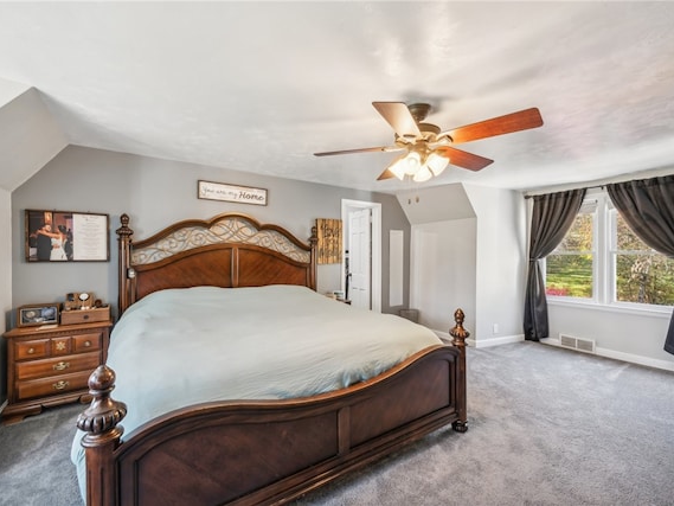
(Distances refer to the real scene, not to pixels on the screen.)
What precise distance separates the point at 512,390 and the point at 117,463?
10.9 feet

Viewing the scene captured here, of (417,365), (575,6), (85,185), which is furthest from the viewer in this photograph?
(85,185)

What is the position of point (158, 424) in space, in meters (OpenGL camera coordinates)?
(-0.74, -0.71, -1.32)

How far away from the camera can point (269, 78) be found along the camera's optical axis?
6.13 ft

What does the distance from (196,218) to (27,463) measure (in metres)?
2.40

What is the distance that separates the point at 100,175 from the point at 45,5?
222 cm

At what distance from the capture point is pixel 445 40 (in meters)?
1.51

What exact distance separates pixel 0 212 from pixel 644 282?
6727 mm

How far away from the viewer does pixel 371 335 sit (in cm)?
221

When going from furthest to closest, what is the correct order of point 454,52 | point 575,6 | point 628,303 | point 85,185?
point 628,303 > point 85,185 > point 454,52 > point 575,6

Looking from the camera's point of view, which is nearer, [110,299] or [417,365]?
[417,365]

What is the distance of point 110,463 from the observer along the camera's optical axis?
48.5 inches

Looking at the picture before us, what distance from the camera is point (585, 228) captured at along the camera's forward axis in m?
4.58

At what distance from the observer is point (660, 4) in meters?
1.31

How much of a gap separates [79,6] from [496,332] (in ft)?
17.9

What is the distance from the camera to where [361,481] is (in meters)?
1.91

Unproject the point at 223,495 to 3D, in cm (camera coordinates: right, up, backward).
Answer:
(-53, -113, -150)

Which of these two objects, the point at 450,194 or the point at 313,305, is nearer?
the point at 313,305

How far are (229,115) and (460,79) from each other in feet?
5.22

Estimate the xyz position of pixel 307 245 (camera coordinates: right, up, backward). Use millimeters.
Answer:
(-400, 97, -4332)

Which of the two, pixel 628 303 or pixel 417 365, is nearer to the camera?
pixel 417 365

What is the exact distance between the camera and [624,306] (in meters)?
4.18

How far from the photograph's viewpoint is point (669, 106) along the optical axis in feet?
7.20
